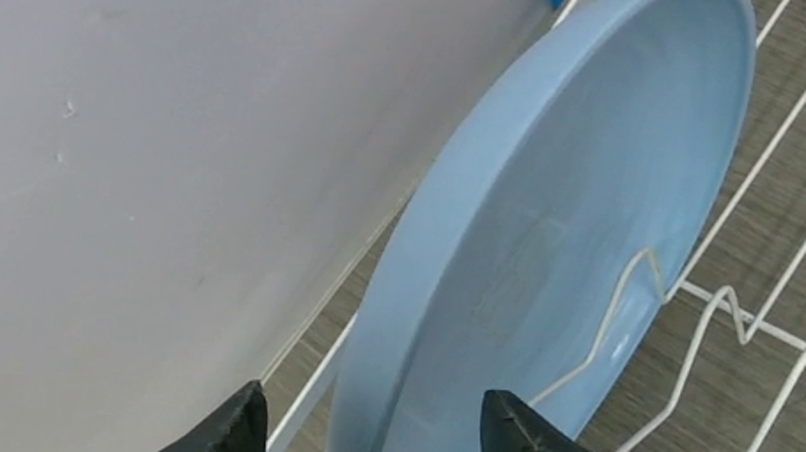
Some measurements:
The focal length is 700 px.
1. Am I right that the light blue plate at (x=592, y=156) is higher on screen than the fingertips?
yes
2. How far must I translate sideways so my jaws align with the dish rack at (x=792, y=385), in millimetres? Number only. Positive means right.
+161
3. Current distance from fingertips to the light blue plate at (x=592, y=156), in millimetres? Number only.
101
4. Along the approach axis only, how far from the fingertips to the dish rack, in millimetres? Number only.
71
